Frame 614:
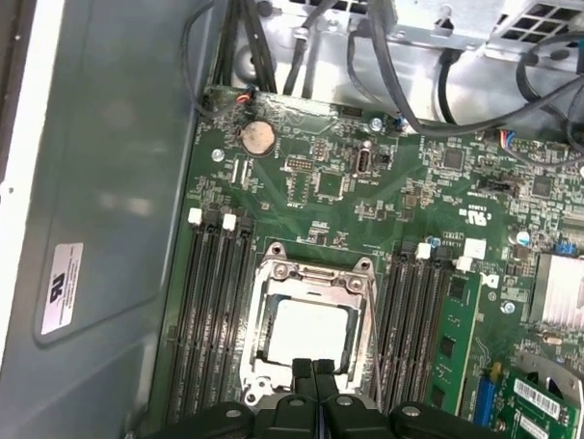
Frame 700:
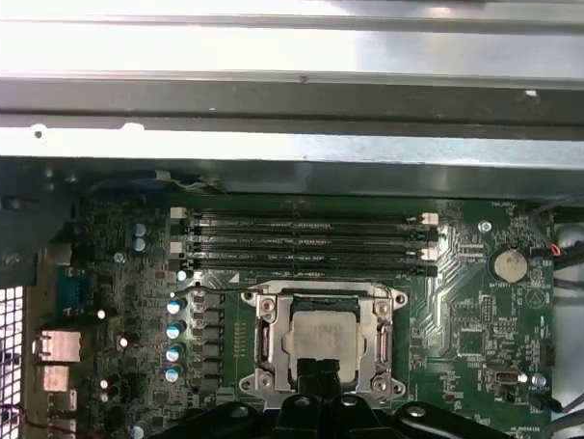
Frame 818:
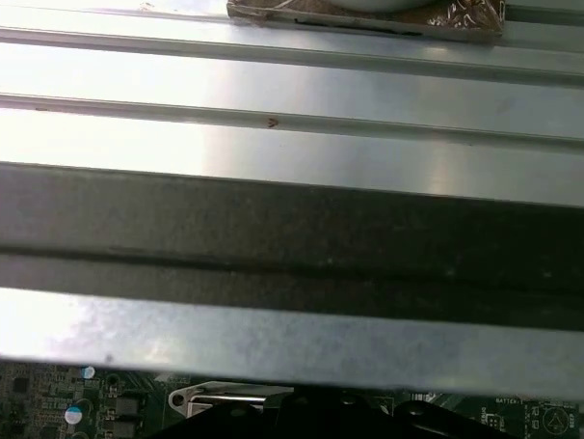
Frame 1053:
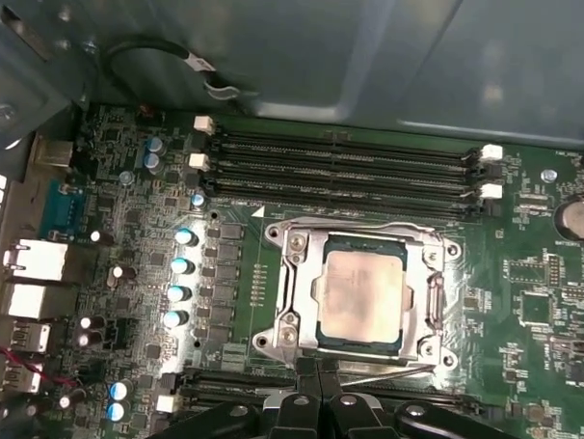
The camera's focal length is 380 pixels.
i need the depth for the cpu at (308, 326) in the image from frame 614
around 22.8 cm
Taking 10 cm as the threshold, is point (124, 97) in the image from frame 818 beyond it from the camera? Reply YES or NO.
YES
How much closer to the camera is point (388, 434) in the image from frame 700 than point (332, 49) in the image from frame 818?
13.3 cm
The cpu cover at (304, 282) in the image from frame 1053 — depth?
around 19.0 cm
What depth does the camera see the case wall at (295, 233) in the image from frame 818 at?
around 8.9 cm
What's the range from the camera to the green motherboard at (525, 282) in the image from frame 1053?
around 19.7 cm
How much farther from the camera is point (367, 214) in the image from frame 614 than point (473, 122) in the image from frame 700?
14.9 cm
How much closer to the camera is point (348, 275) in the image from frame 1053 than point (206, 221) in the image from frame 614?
3.4 cm
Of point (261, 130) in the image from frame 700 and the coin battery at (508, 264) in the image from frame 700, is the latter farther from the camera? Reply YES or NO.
YES
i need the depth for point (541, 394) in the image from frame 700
around 23.2 cm
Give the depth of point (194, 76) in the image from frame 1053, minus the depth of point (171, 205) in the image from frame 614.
-4.5 cm
